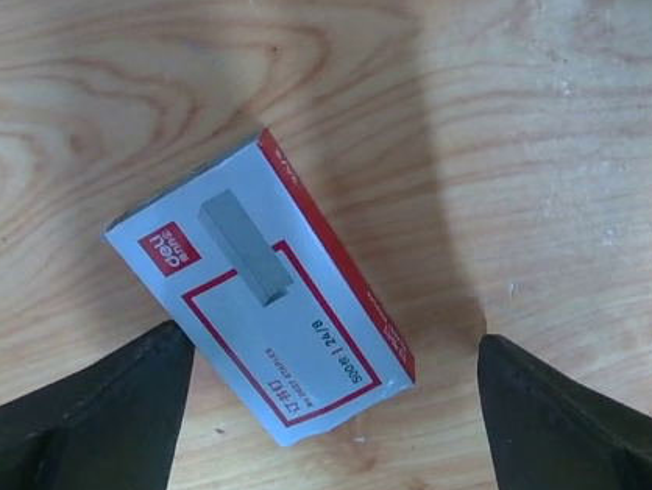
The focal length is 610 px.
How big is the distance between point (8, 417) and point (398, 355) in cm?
8.5

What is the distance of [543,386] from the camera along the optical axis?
104 mm

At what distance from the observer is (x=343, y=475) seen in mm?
173

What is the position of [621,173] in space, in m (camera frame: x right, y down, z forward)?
(0.066, -0.016, 0.134)

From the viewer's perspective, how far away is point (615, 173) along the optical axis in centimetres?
13.4

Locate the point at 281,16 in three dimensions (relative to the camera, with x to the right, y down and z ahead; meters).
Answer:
(-0.009, -0.045, 0.120)

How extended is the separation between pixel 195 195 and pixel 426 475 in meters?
0.105

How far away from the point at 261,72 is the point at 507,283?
0.075m

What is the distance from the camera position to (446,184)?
5.33 inches

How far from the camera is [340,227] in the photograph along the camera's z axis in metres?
0.140

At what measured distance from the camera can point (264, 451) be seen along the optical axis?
0.555 ft

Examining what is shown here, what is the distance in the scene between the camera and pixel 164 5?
0.119 meters

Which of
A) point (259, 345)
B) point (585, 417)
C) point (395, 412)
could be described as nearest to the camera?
point (585, 417)

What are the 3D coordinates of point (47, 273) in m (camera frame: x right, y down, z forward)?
(-0.066, 0.007, 0.145)

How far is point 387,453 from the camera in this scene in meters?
0.169

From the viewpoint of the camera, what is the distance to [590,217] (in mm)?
139

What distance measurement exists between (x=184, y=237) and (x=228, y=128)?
0.082 feet

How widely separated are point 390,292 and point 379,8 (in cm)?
6.4

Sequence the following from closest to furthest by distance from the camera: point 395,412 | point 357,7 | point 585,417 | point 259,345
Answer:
point 585,417 → point 357,7 → point 259,345 → point 395,412

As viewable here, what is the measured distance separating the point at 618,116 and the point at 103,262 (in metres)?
0.119

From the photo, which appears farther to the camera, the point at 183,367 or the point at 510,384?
the point at 183,367

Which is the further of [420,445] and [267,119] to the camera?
[420,445]
